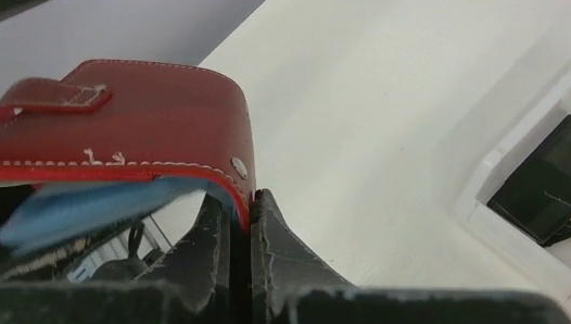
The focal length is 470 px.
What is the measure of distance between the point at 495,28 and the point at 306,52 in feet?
0.689

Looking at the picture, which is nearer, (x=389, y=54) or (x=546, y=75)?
(x=546, y=75)

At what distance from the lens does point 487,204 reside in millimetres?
435

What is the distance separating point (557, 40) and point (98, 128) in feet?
1.642

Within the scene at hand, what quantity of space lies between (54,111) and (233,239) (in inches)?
2.69

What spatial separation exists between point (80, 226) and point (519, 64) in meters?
0.481

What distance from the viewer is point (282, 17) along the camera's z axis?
0.618 meters

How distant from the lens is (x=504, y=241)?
40.0 centimetres

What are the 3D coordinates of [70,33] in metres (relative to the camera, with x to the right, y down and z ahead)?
(-0.256, -0.152, 0.531)

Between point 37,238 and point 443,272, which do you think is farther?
point 443,272

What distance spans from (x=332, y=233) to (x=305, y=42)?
246 mm

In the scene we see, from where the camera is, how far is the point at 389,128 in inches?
20.01

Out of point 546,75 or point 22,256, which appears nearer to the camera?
point 22,256

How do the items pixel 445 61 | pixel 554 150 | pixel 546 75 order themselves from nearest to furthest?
pixel 554 150, pixel 546 75, pixel 445 61

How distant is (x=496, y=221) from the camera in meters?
0.401

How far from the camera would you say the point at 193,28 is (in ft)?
2.118

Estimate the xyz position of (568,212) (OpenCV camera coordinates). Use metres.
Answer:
(0.234, 0.042, 0.410)

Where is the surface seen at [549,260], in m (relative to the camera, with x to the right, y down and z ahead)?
(0.202, 0.075, 0.378)

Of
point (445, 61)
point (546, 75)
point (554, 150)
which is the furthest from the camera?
point (445, 61)

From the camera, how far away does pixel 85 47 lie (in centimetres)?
55.5

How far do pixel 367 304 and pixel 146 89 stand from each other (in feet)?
0.427

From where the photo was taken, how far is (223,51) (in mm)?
630

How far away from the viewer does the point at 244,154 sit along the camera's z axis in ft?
0.447
